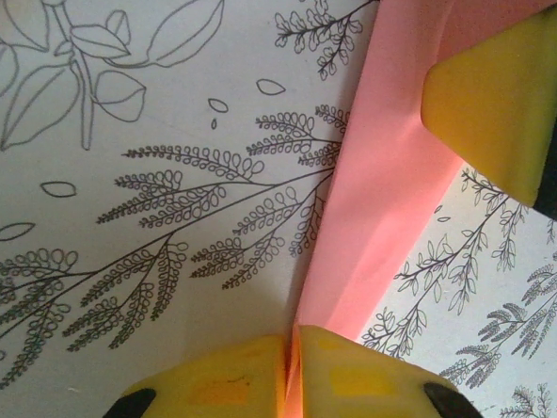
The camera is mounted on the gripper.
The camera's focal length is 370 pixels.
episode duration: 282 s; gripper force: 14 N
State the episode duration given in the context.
The episode duration is 282 s.
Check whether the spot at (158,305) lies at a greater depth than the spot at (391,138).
No.
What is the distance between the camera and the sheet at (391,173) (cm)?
10.1 cm.
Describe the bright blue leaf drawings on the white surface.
The leaf drawings are not blue; they are dark outlines on the white surface.
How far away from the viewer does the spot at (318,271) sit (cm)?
9.5 cm.
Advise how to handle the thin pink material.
Pinch an edge gently, avoiding creases.
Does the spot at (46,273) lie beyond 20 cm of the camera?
No.
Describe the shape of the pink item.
It looks like a long, flat strip that narrows toward the bottom of the photo.
